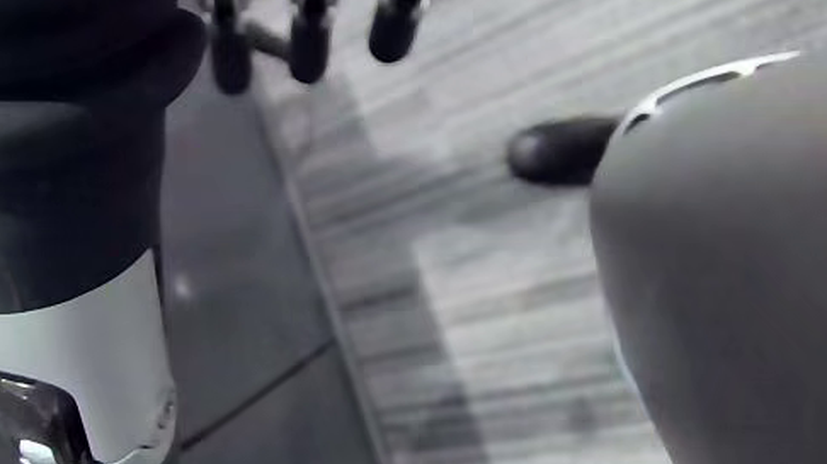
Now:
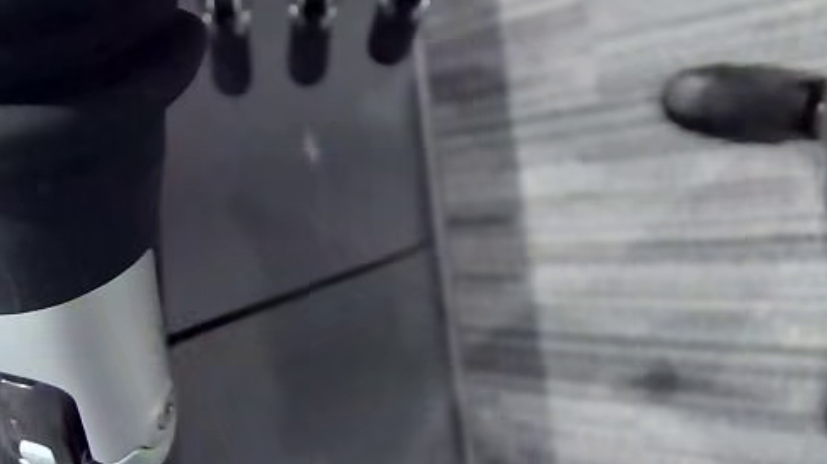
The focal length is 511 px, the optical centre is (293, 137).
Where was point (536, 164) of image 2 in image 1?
[422, 233]
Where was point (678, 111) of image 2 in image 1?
[523, 167]
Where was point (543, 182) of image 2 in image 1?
[432, 249]
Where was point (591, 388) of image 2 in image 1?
[525, 443]
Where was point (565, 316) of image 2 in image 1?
[486, 375]
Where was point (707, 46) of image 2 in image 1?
[530, 108]
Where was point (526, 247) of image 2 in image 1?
[435, 313]
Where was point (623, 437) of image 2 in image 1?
out of view
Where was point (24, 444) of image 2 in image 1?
on the gripper
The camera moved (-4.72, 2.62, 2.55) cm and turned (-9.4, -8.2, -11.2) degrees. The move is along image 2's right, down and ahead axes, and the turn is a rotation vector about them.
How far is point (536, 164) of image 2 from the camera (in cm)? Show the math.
In image 1: (422, 233)
Lens distortion: small
With the camera's turn undone = (422, 233) rotated by (9.4, 8.2, 11.2) degrees = (485, 182)
Shift in x = 485 - 536 = -51 px
Pixels from centre = 485 - 293 = 192 px
Depth = (focal length * move right - pixels from centre * move ahead) / shift = (511 * (-4.72) - 192 * 2.55) / (-51) = (-2411.92 - 489.6) / (-51) = -2901.52 / (-51) = 56.9 cm
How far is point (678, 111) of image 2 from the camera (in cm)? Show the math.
In image 1: (523, 167)
Lens distortion: small
With the camera's turn undone = (523, 167) rotated by (9.4, 8.2, 11.2) degrees = (613, 138)
Shift in x = 613 - 678 = -65 px
Pixels from centre = 613 - 293 = 320 px
Depth = (focal length * move right - pixels from centre * move ahead) / shift = (511 * (-4.72) - 320 * 2.55) / (-65) = (-2411.92 - 816) / (-65) = -3227.92 / (-65) = 49.7 cm
